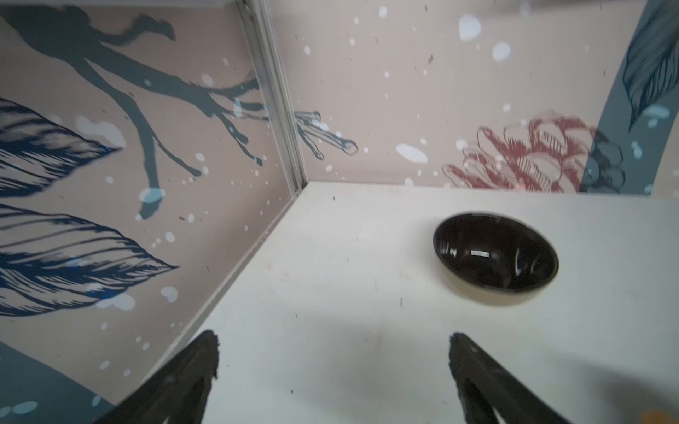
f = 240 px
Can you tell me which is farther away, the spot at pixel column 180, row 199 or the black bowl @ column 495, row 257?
the spot at pixel column 180, row 199
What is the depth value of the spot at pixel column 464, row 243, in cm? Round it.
29 centimeters
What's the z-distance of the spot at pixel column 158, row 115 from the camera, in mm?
313 millimeters
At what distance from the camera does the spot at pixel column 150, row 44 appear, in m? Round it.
0.29 meters
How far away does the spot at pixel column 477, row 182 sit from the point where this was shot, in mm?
471 millimeters
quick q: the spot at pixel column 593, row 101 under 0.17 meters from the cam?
no
